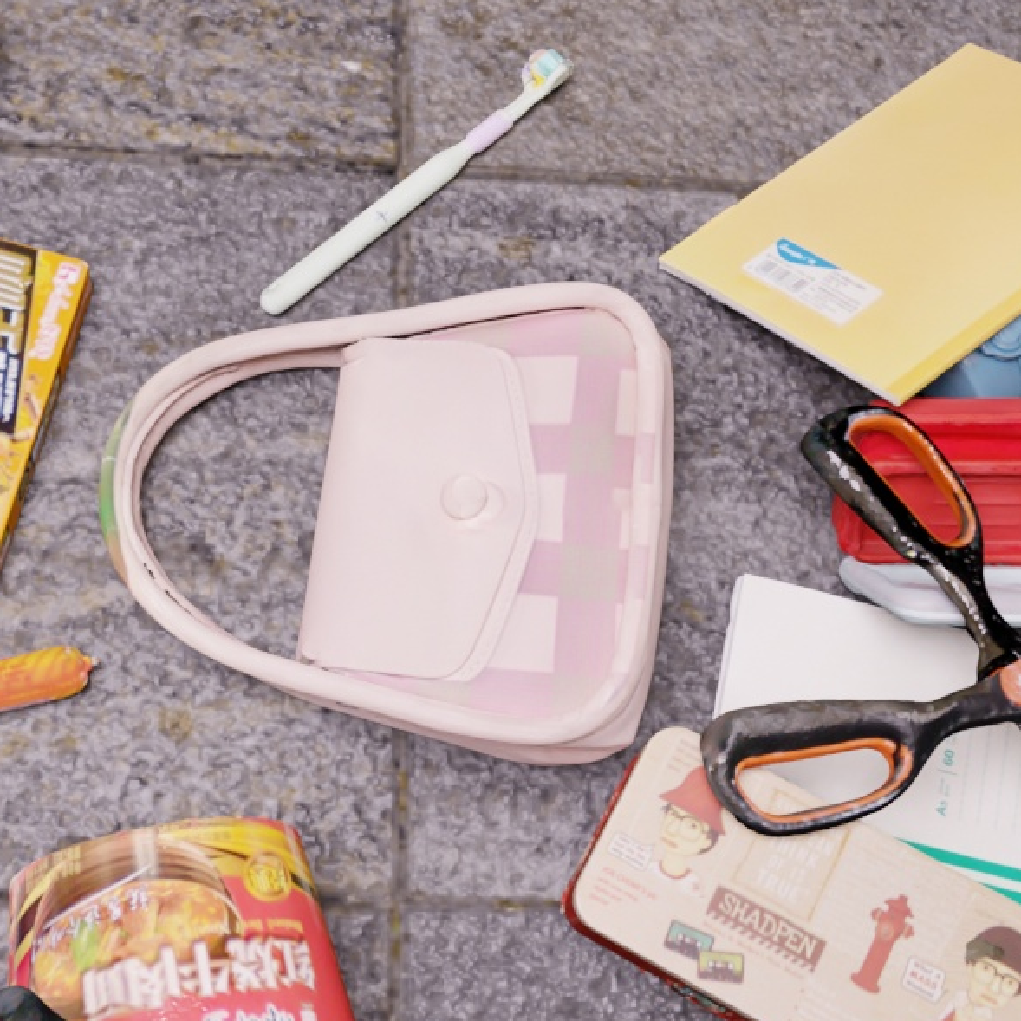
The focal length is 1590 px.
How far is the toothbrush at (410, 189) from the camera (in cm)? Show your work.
Edges: (267, 313), (563, 54)
True size parallel to the image plane ≈ 18.1 cm
Size in pixels = √((563 - 267)² + (313 - 54)²) = 393 px
Distance from the camera = focal length × true size / size in pixels = 1590 × 18.1 / 393 = 73.2 cm
